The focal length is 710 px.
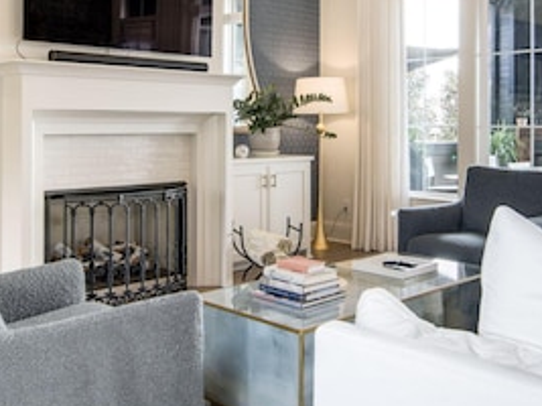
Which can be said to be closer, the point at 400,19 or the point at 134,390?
the point at 134,390

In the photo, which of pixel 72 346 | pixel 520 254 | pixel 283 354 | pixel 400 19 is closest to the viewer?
pixel 520 254

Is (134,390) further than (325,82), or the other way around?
(325,82)

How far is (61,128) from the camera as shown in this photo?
3918 millimetres

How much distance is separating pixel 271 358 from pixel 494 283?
1.03 metres

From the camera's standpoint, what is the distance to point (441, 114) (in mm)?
5522

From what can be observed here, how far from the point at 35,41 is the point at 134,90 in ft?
1.95

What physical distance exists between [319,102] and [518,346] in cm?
441

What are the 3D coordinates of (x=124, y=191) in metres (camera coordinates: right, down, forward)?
(-0.85, -0.08, 4.18)

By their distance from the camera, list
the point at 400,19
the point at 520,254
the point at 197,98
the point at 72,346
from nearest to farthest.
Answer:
1. the point at 520,254
2. the point at 72,346
3. the point at 197,98
4. the point at 400,19

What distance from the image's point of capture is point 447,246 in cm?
395

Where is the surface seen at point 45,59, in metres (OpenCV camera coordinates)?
(-1.24, -0.79, 3.88)

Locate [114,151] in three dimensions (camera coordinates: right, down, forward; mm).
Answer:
(-929, -318, 4258)

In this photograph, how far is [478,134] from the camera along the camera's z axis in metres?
5.19

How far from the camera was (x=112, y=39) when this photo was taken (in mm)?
4038

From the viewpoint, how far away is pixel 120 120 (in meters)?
4.18

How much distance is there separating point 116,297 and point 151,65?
1328mm

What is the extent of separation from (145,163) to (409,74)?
94.9 inches

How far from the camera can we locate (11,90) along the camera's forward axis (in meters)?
3.63

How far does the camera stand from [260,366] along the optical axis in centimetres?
242

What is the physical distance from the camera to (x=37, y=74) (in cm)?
360

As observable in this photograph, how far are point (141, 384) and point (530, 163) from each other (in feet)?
12.7
